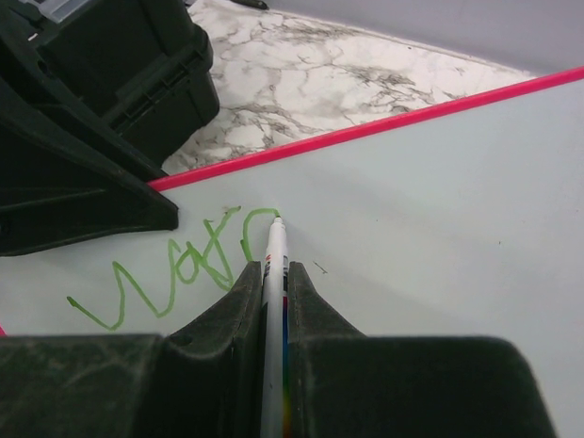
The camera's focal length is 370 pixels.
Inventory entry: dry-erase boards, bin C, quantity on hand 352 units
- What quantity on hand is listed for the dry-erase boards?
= The entry lists 352 units on hand.
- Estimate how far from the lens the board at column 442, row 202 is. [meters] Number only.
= 0.195
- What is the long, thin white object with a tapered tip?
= It looks like a marker.
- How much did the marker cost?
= The photo can't tell me that.
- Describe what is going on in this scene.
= A black gripper holds a white pen-like marker with its tip against a white board that has a pinkish-red edge. Wavy green lines are drawn on the board. Behind it is a white surface with a marble pattern, with black equipment at the upper left.
